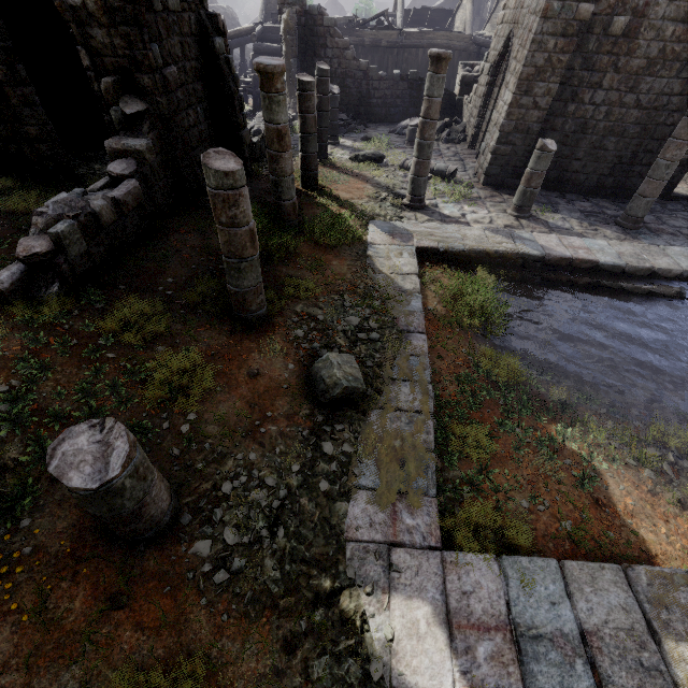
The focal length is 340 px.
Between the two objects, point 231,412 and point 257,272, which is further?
point 257,272

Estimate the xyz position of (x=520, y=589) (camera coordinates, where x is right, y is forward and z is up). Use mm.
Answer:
(1919, 3732, -2665)

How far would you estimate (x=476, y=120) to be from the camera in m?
15.7

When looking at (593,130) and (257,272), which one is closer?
(257,272)

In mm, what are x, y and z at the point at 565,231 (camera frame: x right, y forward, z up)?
(6882, 10664, 3482)

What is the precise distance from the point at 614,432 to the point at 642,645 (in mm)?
3203

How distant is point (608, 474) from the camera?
202 inches

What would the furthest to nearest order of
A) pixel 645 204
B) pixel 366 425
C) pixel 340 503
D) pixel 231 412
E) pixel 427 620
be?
1. pixel 645 204
2. pixel 366 425
3. pixel 231 412
4. pixel 340 503
5. pixel 427 620

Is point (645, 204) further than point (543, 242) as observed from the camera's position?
Yes

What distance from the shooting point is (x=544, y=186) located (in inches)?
523

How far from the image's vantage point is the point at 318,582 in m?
3.71

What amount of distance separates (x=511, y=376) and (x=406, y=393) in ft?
7.17

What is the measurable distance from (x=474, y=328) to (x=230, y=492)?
574 cm

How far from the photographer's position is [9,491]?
140 inches

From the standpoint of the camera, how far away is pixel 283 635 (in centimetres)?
334

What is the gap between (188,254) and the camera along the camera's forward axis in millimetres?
6738

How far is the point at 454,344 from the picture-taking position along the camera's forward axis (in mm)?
6895

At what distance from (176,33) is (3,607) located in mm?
10177

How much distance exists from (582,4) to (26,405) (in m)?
15.4

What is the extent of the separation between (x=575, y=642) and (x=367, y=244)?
817 cm

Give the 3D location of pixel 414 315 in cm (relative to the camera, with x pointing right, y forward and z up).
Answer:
(146, 714, 59)

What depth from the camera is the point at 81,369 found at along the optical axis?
456 cm

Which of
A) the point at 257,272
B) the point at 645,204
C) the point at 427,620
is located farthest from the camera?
the point at 645,204
